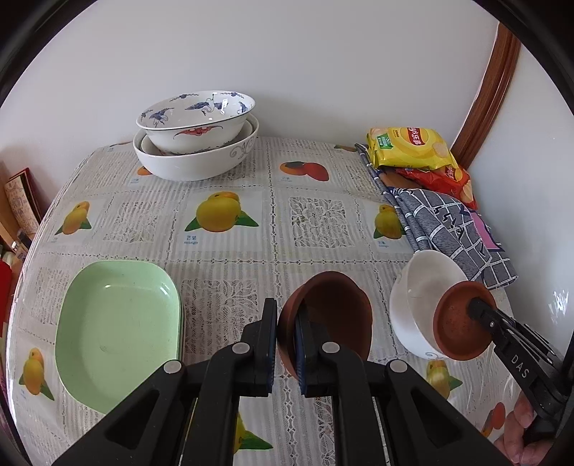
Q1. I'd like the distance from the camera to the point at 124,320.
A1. 6.5 inches

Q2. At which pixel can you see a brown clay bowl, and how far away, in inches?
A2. 333,315, 5.2 inches

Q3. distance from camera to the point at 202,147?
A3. 9.8 inches

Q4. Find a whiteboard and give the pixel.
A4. not in this picture

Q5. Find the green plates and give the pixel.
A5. 114,329

